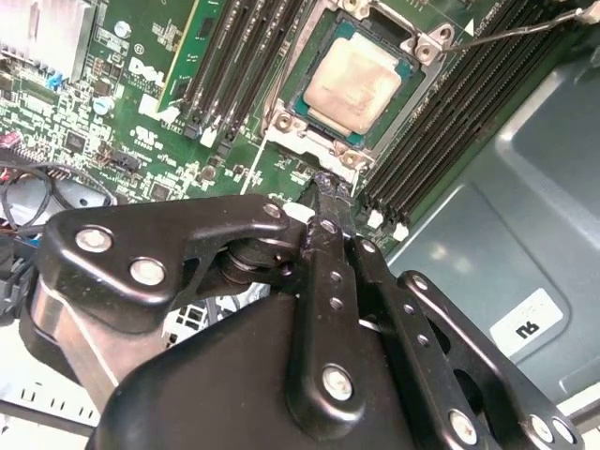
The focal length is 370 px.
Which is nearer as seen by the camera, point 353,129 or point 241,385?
point 241,385

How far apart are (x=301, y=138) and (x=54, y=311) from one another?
6.79 inches

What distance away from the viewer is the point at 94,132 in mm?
228

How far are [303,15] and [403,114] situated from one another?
0.255ft

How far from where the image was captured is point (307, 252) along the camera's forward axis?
0.104m

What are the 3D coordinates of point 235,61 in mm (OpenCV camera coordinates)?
(-34, -88, 200)

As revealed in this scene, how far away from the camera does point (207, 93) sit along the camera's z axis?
209mm

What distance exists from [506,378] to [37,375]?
0.865ft

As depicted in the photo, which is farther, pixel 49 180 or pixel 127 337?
pixel 49 180

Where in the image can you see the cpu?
[355,79]

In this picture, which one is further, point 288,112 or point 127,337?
point 288,112

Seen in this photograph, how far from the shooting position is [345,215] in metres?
0.143

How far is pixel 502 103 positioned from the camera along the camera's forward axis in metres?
0.211

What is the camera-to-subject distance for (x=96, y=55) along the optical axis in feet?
0.667

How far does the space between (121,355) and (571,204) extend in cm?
18.2

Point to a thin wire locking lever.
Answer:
[525,28]

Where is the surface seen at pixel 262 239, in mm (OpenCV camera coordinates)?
(-10, 5, 107)

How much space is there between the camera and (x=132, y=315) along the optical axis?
65 mm

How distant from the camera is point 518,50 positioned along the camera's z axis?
19.6 cm
